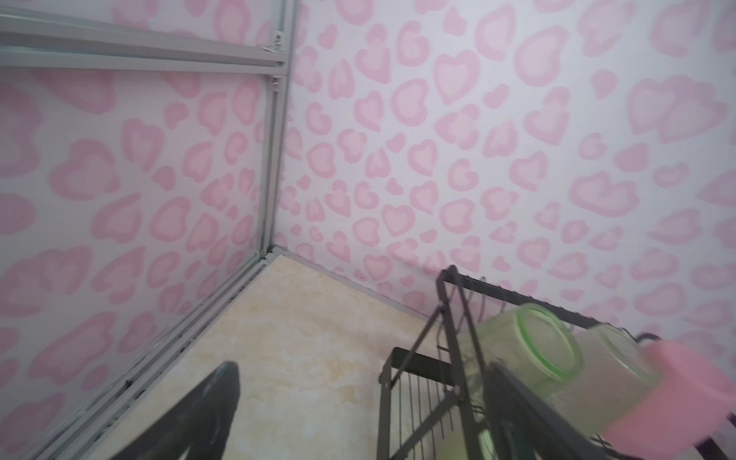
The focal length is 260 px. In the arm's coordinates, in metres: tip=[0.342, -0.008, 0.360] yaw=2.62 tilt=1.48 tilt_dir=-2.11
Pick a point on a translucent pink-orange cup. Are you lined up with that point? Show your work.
Translucent pink-orange cup: pixel (660, 436)
Going straight down, the gripper lands: below the picture
Offset right in the picture ≈ 0.325 m
Offset up in the picture ≈ 0.053 m
Picture right, in the arm's axes = (cos(yaw), sin(yaw)) = (cos(2.62), sin(2.62)) = (-0.867, 0.498)
Picture up, in the arm's axes = (-sin(yaw), cos(yaw)) = (-0.498, -0.867)
Move = offset right × picture right + offset up × picture up = 0.325 × (-0.867, 0.498) + 0.053 × (-0.498, -0.867) = (-0.308, 0.116) m
New position = tip + move = (0.342, -0.008) + (-0.308, 0.116) = (0.034, 0.108) m
Distance to move = √((-0.308)² + 0.116²) = 0.329 m
Lined up (within 0.02 m)? 0.329 ≥ 0.02, so no
